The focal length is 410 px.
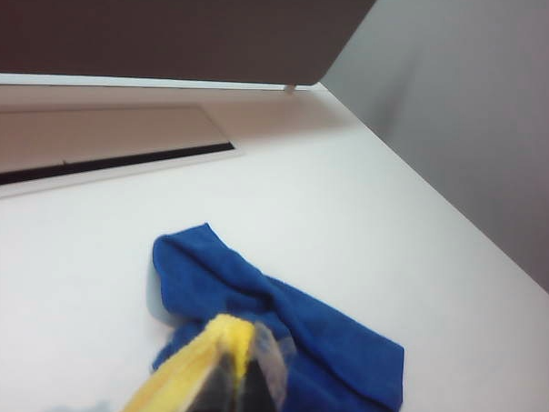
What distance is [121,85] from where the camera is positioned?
0.567 meters

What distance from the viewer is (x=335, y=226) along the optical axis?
610mm

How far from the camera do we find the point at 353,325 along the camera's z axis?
0.456m

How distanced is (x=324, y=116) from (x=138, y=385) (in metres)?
0.729

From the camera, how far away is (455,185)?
1035 mm

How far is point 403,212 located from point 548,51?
0.479 m

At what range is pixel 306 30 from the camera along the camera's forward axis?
74.7 centimetres

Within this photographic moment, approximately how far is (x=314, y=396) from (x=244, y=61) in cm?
53.8

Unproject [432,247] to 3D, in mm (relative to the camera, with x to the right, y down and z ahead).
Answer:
(282, 75, 738)

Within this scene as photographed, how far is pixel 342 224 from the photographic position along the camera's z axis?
626mm

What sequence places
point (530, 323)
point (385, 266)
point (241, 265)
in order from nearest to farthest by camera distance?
point (241, 265) < point (385, 266) < point (530, 323)

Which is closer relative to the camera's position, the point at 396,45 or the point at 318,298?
the point at 318,298

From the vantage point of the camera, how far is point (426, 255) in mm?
705

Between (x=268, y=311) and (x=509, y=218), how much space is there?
0.793 metres

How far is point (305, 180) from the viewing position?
66.2 centimetres

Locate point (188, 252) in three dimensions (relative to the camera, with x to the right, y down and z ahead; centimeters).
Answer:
(-8.4, 4.6, 40.6)

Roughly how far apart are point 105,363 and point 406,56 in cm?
103.1

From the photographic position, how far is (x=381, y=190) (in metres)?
0.798

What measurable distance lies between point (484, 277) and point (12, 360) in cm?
74.8

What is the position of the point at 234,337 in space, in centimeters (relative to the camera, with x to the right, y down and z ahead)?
(-1.0, 3.4, 10.6)

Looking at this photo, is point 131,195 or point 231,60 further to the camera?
point 231,60

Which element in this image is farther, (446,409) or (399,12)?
(399,12)

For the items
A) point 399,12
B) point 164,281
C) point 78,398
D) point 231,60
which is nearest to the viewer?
point 78,398
